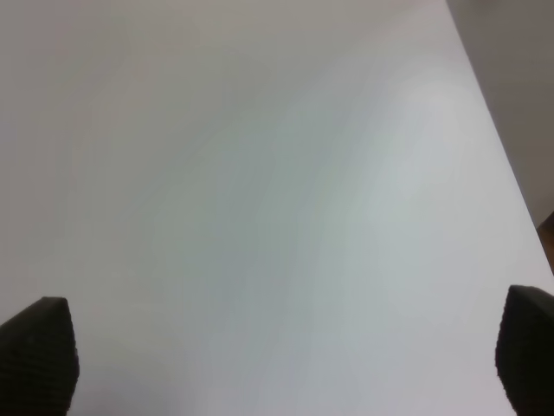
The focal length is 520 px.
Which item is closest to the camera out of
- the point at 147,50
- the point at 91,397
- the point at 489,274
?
the point at 91,397

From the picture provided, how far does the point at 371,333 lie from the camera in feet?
1.181

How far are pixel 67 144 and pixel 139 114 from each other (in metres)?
0.067

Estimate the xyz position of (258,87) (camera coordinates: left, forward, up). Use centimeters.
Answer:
(1.6, 51.0, 12.0)

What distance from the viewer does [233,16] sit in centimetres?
58.0

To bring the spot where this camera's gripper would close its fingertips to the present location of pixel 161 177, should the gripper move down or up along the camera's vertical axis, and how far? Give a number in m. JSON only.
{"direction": "up", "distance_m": 0.058}

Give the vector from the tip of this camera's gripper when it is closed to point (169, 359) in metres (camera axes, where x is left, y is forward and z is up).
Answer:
(0.072, 0.213, -0.063)

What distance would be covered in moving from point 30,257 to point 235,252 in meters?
0.142

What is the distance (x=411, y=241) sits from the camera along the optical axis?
1.356 feet

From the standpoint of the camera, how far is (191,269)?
14.78 inches

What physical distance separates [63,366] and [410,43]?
1.826 feet

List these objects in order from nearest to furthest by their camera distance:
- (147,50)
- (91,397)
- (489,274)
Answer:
(91,397)
(489,274)
(147,50)

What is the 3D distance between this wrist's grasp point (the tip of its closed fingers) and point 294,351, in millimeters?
234

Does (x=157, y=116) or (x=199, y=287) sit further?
(x=157, y=116)

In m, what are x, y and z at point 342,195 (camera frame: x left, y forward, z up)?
(-0.056, 0.436, 0.013)

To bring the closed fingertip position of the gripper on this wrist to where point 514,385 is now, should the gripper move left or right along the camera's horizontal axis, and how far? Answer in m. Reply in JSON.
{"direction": "right", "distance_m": 0.048}

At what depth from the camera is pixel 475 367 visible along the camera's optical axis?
1.160 feet

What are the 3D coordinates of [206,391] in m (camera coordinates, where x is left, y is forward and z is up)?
(0.042, 0.323, -0.111)

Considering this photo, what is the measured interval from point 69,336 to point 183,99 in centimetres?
39.4

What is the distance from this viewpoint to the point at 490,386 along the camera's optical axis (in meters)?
0.347

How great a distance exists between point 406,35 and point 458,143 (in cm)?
17.2

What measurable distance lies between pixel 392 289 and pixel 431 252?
5.1cm

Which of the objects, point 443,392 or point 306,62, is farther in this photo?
point 306,62

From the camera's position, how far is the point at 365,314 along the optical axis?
368 mm

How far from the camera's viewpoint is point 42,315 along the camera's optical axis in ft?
0.345

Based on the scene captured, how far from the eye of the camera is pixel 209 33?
55.5cm
